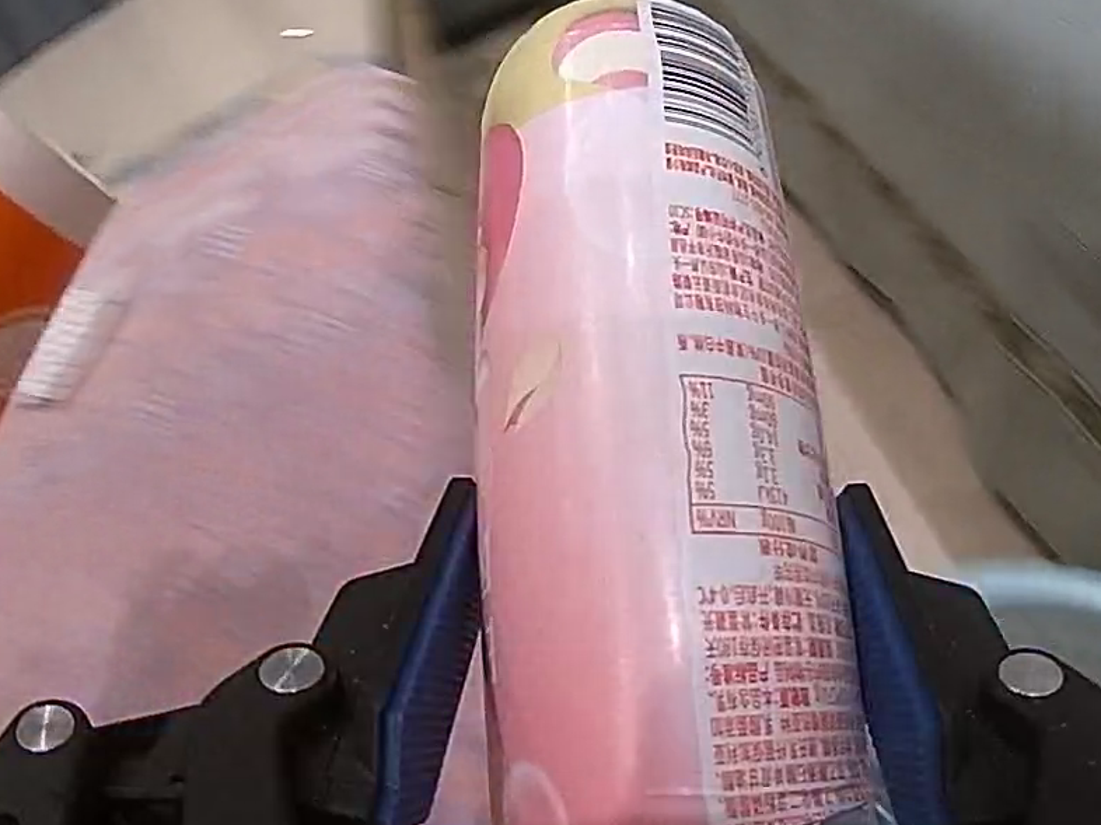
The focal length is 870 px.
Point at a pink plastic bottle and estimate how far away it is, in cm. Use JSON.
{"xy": [680, 751], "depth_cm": 8.2}
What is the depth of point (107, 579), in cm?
29.9
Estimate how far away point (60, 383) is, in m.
0.407
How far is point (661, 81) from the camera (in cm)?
13.6
